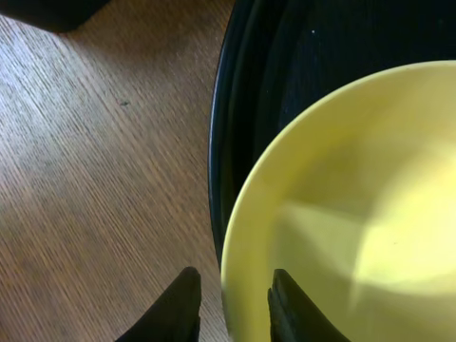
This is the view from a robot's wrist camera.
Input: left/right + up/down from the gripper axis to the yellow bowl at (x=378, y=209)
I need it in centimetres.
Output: Relative to where the gripper currently aims, the yellow bowl at (x=378, y=209) lies 5.6 cm to the right and 0.9 cm up.
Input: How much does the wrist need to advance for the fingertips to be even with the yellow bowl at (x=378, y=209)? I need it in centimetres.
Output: In the gripper's forward direction, the gap from the tips to the yellow bowl at (x=378, y=209) measures 2.9 cm.
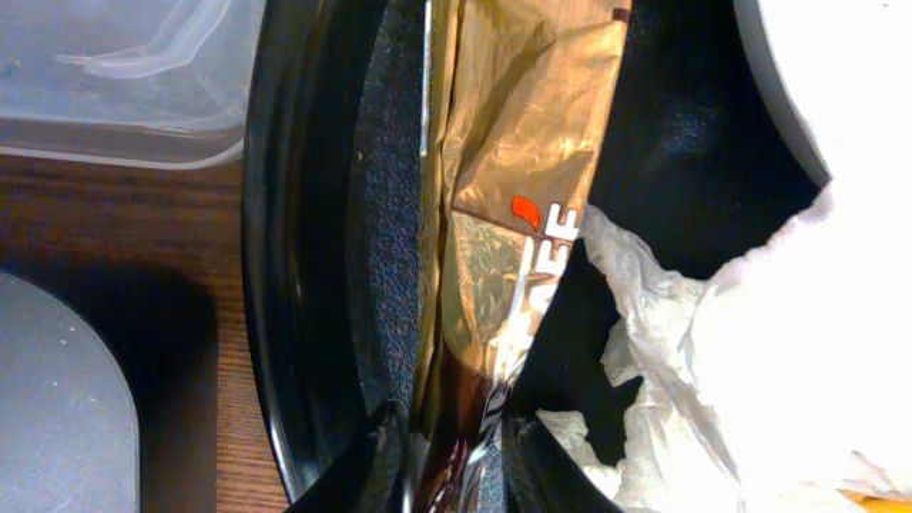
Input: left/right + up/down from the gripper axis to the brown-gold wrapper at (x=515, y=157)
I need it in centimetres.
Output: Relative to where the gripper currently aims, the brown-gold wrapper at (x=515, y=157) lies 0.9 cm to the right and 5.6 cm up.
